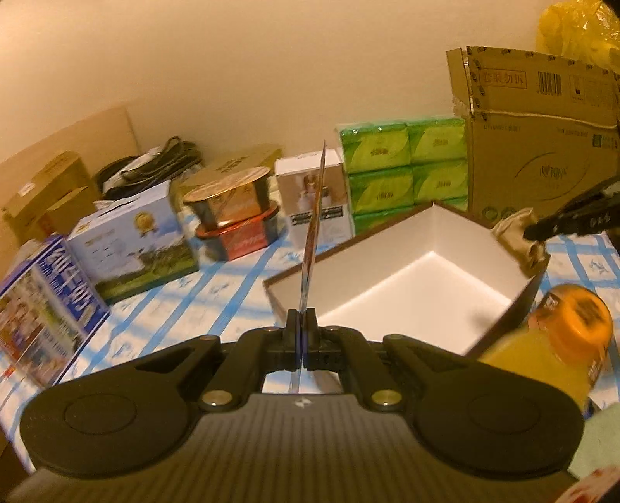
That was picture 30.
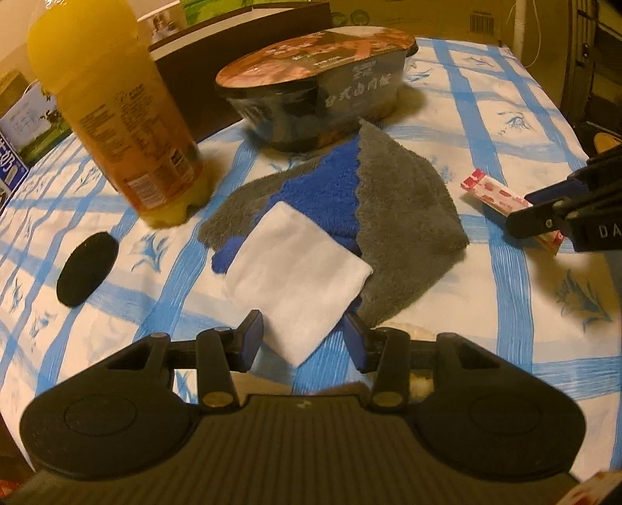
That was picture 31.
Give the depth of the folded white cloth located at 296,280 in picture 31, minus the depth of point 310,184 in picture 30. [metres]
-0.394
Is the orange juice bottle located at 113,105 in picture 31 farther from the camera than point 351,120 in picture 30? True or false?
False.
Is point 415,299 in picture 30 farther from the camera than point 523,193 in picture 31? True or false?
True.
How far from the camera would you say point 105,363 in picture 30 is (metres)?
0.436
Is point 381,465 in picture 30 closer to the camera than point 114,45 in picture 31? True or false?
True.
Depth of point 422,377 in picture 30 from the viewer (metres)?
0.065
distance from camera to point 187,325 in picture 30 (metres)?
0.503
